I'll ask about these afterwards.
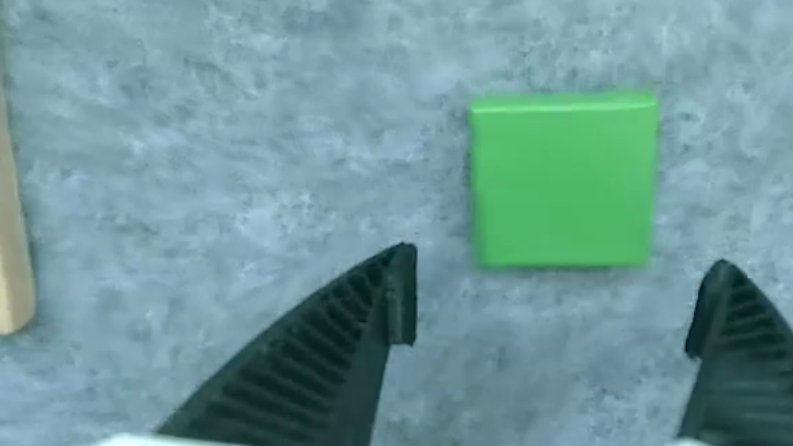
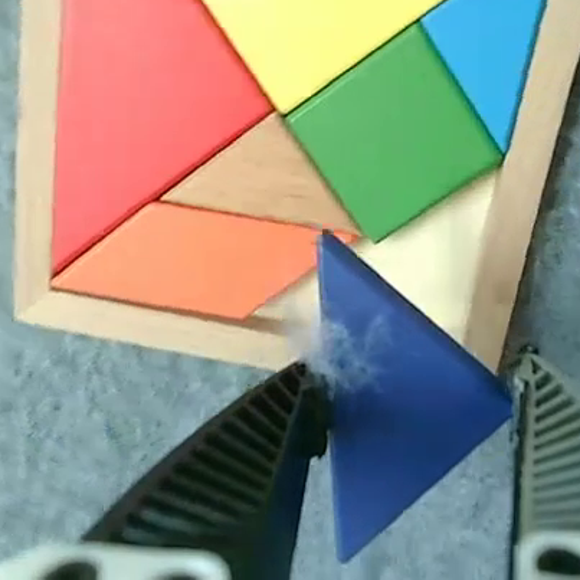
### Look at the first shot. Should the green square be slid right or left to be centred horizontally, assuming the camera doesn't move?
left

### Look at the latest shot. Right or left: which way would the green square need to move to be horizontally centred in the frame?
left

